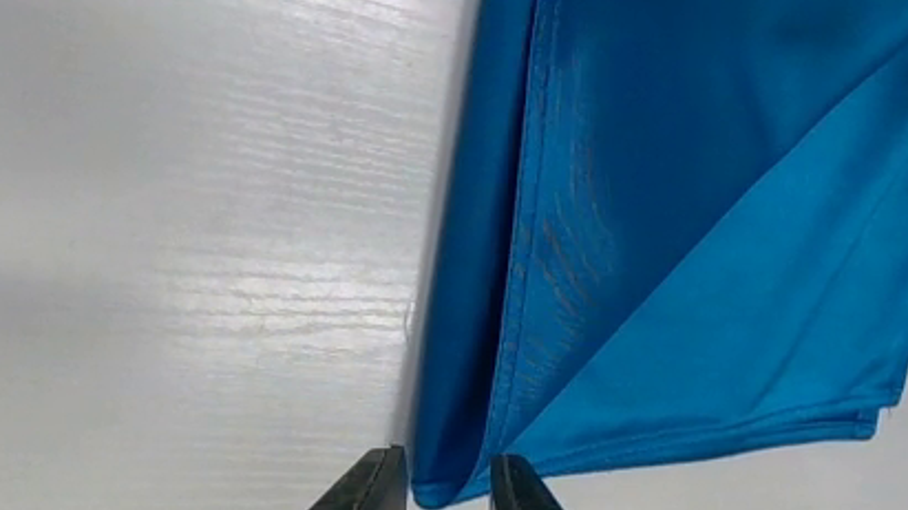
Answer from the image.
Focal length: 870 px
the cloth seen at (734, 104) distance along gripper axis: 15.7 centimetres
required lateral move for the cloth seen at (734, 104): right
